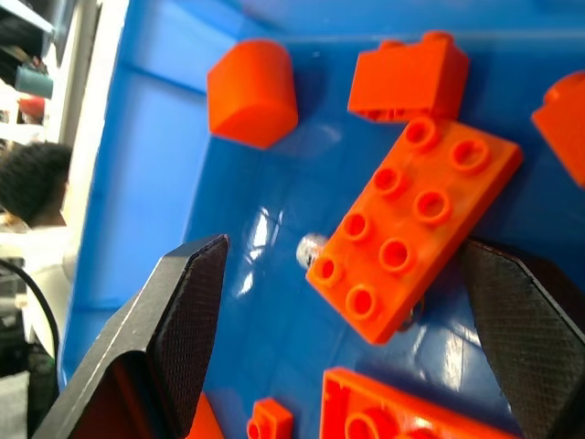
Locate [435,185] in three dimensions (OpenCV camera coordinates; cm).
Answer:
(3.9, -0.9, 9.4)

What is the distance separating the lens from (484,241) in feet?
0.28

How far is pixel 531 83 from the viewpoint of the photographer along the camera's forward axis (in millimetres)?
91

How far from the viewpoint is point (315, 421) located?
13.3 cm

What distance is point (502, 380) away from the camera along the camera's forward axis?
7.7cm

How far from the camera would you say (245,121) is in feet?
0.49

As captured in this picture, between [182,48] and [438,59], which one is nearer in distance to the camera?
[438,59]

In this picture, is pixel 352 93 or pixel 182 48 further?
pixel 182 48

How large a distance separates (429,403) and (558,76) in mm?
91

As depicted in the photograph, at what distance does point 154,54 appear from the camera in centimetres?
17.8

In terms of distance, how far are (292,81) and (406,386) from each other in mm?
124

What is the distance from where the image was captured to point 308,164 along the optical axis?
0.15 m

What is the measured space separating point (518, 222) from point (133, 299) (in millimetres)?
92

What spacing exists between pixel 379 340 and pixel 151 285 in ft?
0.20

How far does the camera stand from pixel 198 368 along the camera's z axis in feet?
0.25

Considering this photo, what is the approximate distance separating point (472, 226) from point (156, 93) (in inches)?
6.42

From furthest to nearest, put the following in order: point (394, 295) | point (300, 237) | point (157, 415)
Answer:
point (300, 237) → point (394, 295) → point (157, 415)

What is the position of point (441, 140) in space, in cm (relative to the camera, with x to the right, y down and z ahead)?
(4.1, -2.1, 9.6)

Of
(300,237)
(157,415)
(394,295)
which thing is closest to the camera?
(157,415)

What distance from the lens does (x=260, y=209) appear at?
0.17 metres

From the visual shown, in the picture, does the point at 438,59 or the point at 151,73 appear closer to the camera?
the point at 438,59

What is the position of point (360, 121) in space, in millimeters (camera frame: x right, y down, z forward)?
(27, -36, 131)

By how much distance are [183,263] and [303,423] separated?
0.320 feet
